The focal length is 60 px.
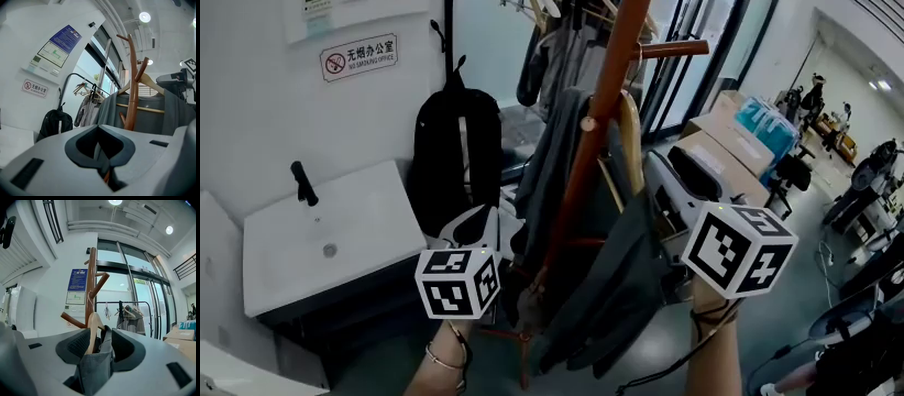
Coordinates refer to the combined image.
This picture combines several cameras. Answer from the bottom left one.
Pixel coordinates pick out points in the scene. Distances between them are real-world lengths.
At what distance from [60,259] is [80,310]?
1.24 meters

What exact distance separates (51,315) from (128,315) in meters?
1.17

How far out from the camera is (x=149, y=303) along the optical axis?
1.27 meters

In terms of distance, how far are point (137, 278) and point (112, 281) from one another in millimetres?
810

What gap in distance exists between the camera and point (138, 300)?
125.8cm

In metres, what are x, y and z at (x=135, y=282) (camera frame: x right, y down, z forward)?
(1.016, -0.445, 1.392)

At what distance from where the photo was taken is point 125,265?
1.41 meters

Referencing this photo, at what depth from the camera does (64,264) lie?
1000 millimetres

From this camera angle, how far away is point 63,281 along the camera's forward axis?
90.0 cm

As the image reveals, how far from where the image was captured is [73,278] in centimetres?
92.3

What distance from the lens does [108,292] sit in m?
1.28

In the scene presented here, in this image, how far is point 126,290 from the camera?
133.7cm

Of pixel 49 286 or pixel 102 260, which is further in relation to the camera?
pixel 102 260

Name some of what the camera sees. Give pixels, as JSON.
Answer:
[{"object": "hanger", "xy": [92, 330]}, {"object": "grey collar", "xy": [95, 368]}]

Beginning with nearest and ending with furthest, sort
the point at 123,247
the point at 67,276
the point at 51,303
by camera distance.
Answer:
the point at 51,303, the point at 67,276, the point at 123,247

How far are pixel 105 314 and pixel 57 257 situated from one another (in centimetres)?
163.0

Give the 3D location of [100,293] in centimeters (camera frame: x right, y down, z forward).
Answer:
(6.2, -8.8, 125.0)

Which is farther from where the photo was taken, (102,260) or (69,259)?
(102,260)
